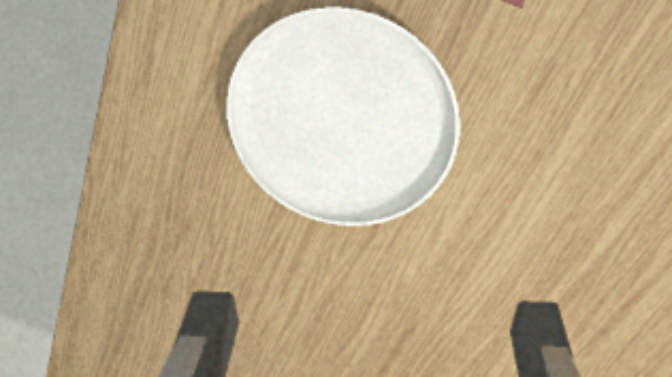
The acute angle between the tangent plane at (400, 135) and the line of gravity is 90 deg.
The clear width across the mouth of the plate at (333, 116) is 0.213 m.
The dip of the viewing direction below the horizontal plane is 58 deg.
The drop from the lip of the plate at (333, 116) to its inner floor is 0.017 m.
